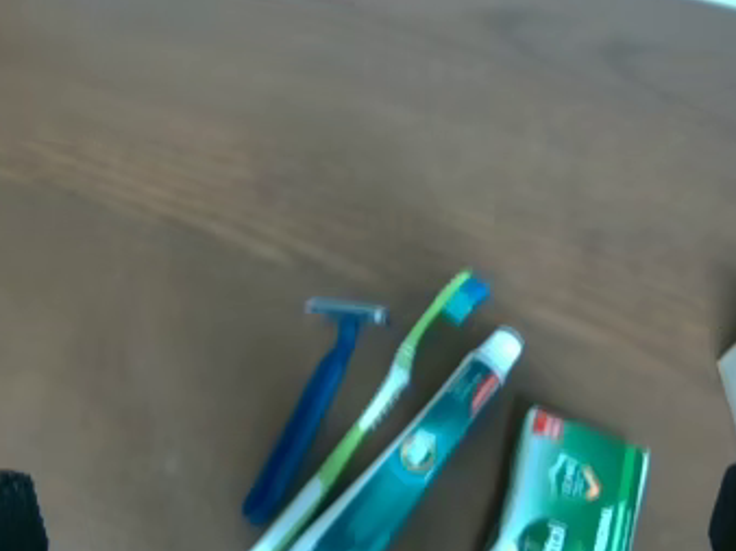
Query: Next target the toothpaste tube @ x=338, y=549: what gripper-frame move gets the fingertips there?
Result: Relative to the jaws and in their own frame, the toothpaste tube @ x=338, y=549 is 0.01 meters left, 0.17 meters down and 0.14 meters forward.
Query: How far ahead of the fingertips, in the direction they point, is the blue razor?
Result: Depth-wise, along the approach, the blue razor lies in front of the fingers by 0.24 meters.
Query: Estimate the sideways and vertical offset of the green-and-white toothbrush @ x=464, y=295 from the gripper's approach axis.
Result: The alignment correction needed for the green-and-white toothbrush @ x=464, y=295 in the gripper frame is 0.05 meters right and 0.11 meters down.
